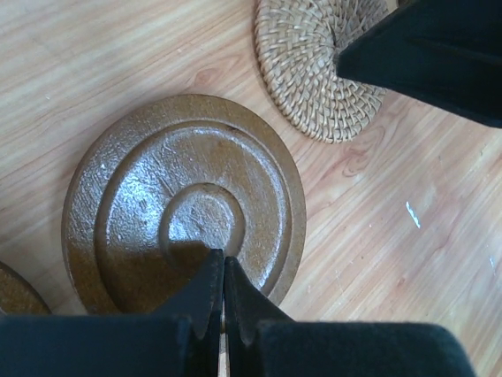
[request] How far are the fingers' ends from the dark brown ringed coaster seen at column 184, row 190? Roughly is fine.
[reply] 3 centimetres
